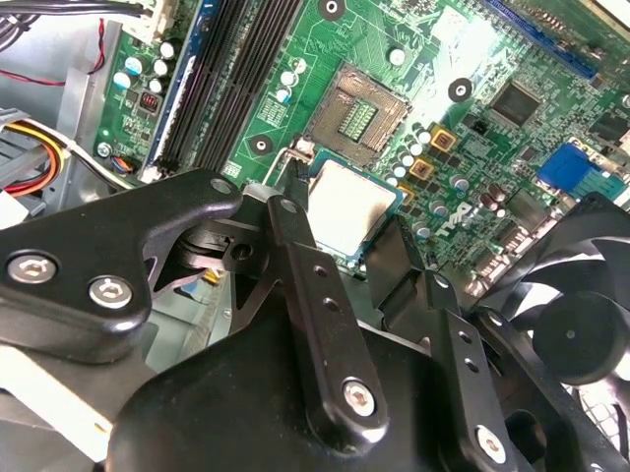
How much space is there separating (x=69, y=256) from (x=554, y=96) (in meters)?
0.222

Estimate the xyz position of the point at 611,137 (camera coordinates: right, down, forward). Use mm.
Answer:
(158, -51, 204)

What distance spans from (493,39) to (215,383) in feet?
0.642

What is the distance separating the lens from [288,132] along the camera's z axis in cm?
20.7

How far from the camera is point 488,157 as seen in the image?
21.4cm

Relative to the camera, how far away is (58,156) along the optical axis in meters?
0.192

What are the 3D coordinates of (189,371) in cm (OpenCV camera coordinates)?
(-2.0, 2.2, 6.1)

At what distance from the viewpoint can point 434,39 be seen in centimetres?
18.3

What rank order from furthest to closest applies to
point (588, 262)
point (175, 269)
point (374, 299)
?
point (588, 262) > point (374, 299) > point (175, 269)

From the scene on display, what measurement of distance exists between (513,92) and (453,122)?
3.2 centimetres

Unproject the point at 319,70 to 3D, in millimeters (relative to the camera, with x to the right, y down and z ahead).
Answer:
(3, -80, 191)

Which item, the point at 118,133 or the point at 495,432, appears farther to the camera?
the point at 118,133

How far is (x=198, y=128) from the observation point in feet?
0.673

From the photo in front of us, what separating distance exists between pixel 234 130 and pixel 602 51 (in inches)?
6.36

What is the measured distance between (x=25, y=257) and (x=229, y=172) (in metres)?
0.164

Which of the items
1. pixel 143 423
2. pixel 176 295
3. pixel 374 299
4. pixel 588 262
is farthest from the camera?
pixel 176 295

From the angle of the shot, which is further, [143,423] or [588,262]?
[588,262]

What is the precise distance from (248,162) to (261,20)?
0.072 meters

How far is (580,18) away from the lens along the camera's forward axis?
0.127 m

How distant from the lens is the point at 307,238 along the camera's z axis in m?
0.102

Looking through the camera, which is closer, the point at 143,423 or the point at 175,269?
the point at 143,423

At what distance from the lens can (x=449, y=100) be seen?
0.650ft

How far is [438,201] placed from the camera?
0.747ft
